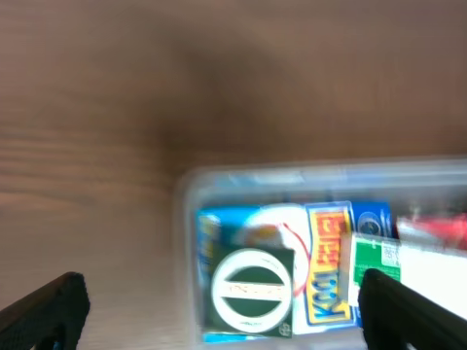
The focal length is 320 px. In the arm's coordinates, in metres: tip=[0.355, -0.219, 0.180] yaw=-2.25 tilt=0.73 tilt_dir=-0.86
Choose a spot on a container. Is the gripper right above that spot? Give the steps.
Container: pixel (425, 186)
Going straight down, the gripper lands at: (179, 268)
Error right in the picture ≈ 0.250 m
Error up in the picture ≈ 0.082 m
Picture right, in the arm's axes = (cos(yaw), sin(yaw)) = (cos(-2.25), sin(-2.25)) = (-0.628, -0.778)
Picture up, in the arm's axes = (-sin(yaw), cos(yaw)) = (0.778, -0.628)
Move = error right * picture right + error up * picture up = 0.250 * (-0.628, -0.778) + 0.082 * (0.778, -0.628) = (-0.093, -0.246) m
Target = tip + move = (0.355, -0.219) + (-0.093, -0.246) = (0.262, -0.465) m
Length of the move = sqrt((-0.093)^2 + (-0.246)^2) = 0.263 m
Lined up (within 0.02 m)? 0.263 >= 0.02, so no
